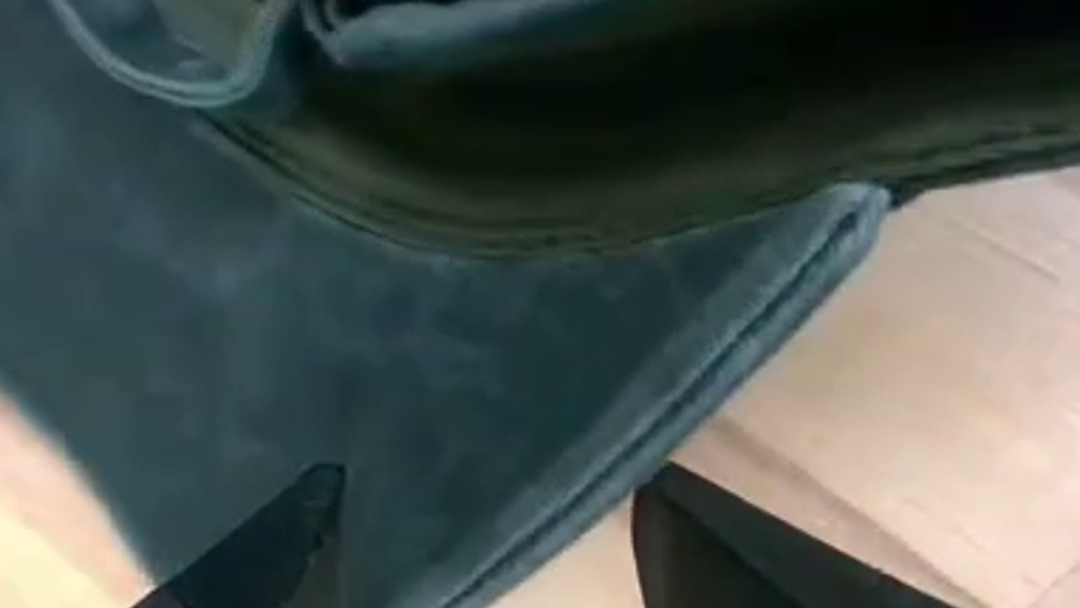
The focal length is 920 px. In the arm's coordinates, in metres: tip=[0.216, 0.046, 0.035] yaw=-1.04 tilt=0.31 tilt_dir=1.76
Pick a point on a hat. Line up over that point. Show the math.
Hat: at (366, 159)
Where the gripper would land: (554, 426)
Gap right in the picture ≈ -0.031 m
Gap up in the picture ≈ 0.039 m
Picture right, in the arm's axes = (cos(yaw), sin(yaw)) = (cos(-1.04), sin(-1.04)) = (0.506, -0.862)
Picture up, in the arm's axes = (-sin(yaw), cos(yaw)) = (0.862, 0.506)
Move = gap right × picture right + gap up × picture up = -0.031 × (0.506, -0.862) + 0.039 × (0.862, 0.506) = (0.018, 0.046) m
New position = tip + move = (0.216, 0.046) + (0.018, 0.046) = (0.234, 0.092) m
Distance to move = √(0.018² + 0.046²) = 0.049 m
Lined up before the move (within 0.02 m)? 0.049 ≥ 0.02, so no
